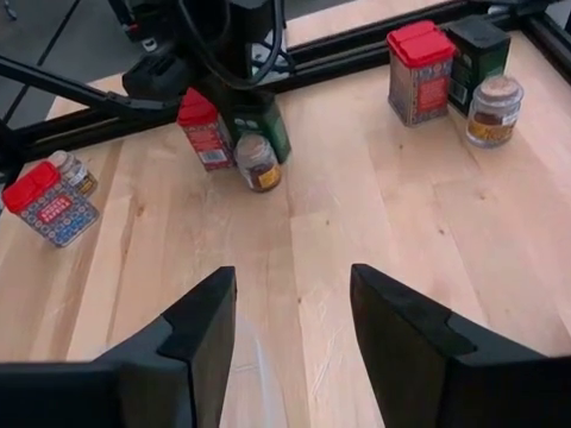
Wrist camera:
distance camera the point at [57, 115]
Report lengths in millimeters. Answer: The point at [57, 115] sits 650 mm from the camera.
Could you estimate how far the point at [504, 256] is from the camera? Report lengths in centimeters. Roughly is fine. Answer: The range from the camera to the point at [504, 256] is 32 cm.
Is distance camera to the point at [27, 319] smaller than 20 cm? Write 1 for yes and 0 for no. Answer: 0
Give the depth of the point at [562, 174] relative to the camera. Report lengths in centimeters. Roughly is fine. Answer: From where the picture was taken, the point at [562, 174] is about 36 cm away.
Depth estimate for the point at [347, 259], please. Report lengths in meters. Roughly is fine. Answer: The distance between the lens and the point at [347, 259] is 0.35 m.
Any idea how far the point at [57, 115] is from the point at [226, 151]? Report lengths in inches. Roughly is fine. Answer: The direct distance between the point at [57, 115] and the point at [226, 151] works out to 16 in.
